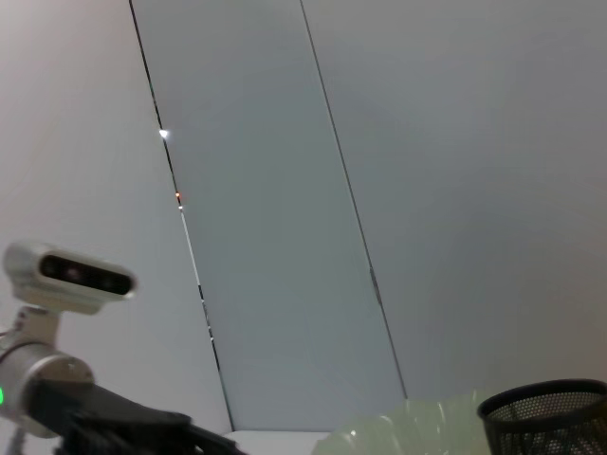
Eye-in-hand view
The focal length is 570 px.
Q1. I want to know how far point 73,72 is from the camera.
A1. It's roughly 94.8 centimeters from the lens.

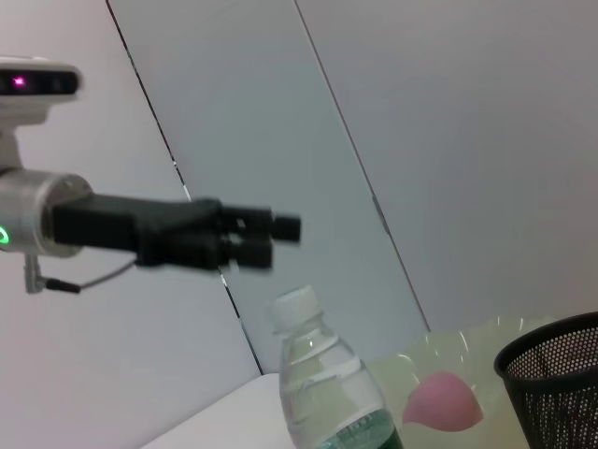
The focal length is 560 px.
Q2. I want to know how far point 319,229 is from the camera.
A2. It's roughly 73.6 centimeters from the lens.

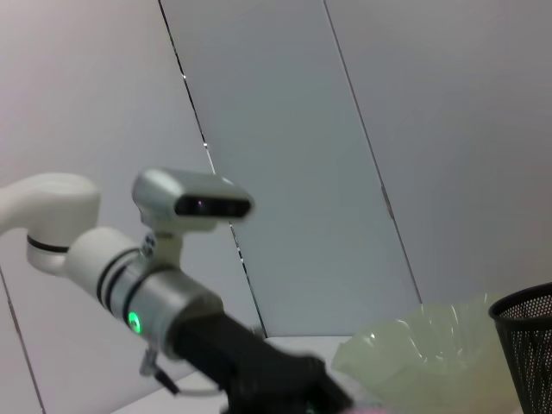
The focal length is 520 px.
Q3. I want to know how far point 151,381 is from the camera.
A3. It's roughly 88.9 centimeters from the lens.

